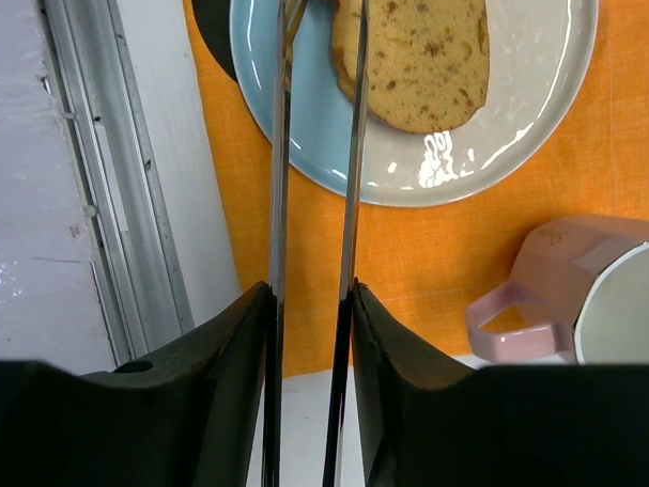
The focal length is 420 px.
depth from camera for the bread at pixel [427, 48]
[metres] Approximately 0.222 m.
Along the viewing direction, how far away is point [608, 57], in metres? Approximately 0.239 m.
Looking at this photo, what's the depth of point [145, 202], in metres? Approximately 0.284 m.
how far between point [412, 253] and the bread at pixel [427, 48]
[metres] Approximately 0.121 m.
